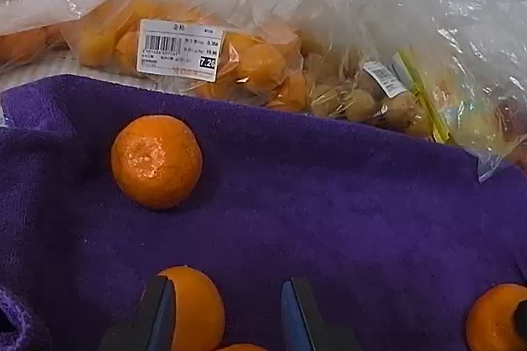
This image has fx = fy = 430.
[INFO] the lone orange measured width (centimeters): 4.2
